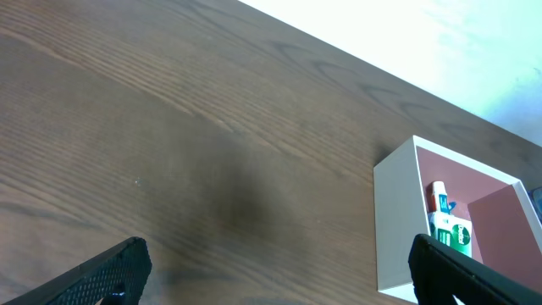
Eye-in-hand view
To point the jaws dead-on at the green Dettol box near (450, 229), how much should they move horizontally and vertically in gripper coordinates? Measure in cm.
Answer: right 24.2 centimeters, down 18.4 centimeters
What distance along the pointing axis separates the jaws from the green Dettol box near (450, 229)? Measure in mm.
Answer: 217 millimeters
